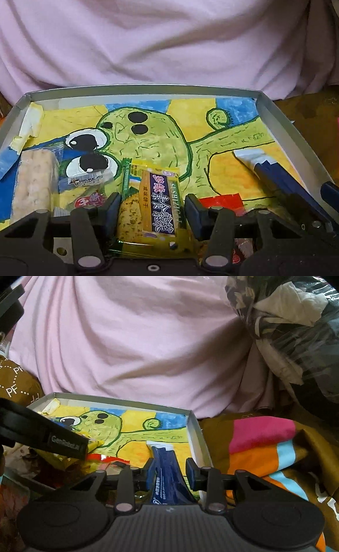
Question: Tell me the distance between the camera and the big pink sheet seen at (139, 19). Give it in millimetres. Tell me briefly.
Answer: Somewhere near 252mm.

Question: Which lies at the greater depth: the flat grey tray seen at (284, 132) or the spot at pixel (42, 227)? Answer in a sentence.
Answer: The flat grey tray seen at (284, 132) lies farther out.

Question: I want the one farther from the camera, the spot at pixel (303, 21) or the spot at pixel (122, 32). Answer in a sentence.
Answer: The farther one is the spot at pixel (303, 21).

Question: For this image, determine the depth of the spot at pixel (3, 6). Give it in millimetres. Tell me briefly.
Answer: Maybe 200mm.

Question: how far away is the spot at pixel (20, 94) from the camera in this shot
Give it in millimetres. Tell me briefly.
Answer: 249mm from the camera.

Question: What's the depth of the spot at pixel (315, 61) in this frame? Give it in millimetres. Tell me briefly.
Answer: Looks like 319mm.

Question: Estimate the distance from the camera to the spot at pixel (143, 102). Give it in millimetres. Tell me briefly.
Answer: Somewhere near 291mm.

